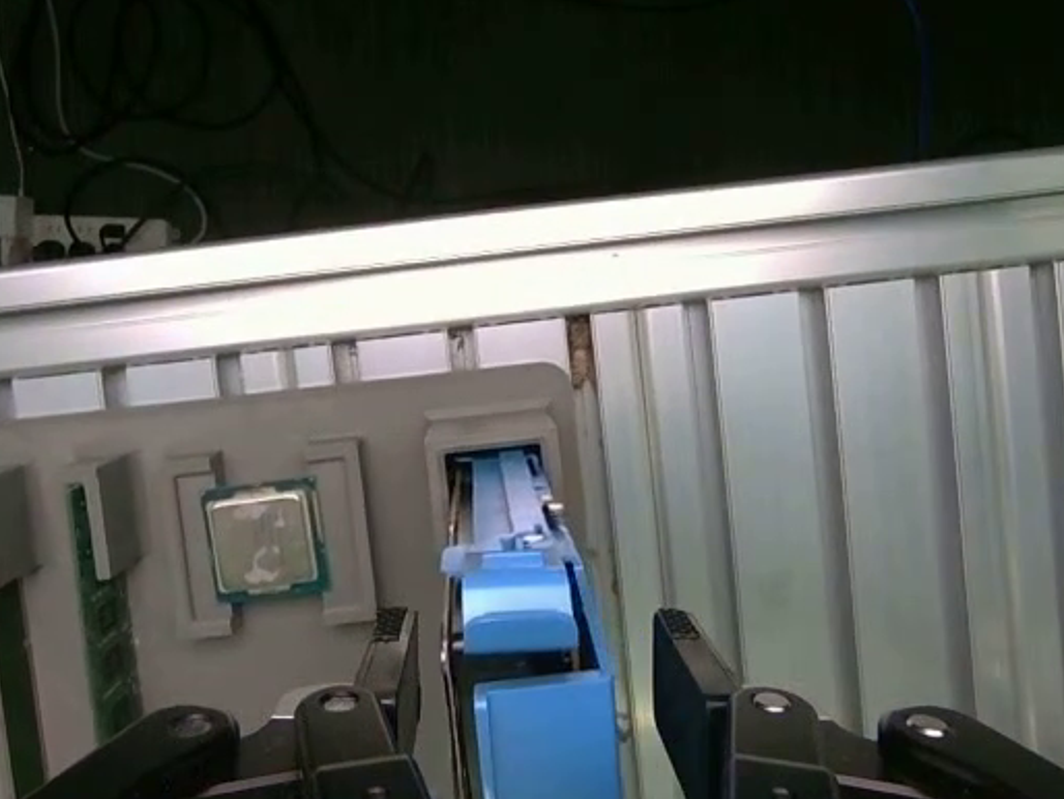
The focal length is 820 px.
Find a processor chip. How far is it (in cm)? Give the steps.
Location: (268, 551)
Opposite edges: (257, 488), (273, 594)
Size in pixels = sqrt((273 - 257)**2 + (594 - 488)**2) = 107 px
Real size ~ 3.5 cm
Depth = focal length * real size / size in pixels = 820 * 3.5 / 107 = 26.8 cm
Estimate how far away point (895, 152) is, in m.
1.104
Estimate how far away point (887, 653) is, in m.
0.283
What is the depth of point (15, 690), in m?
0.265
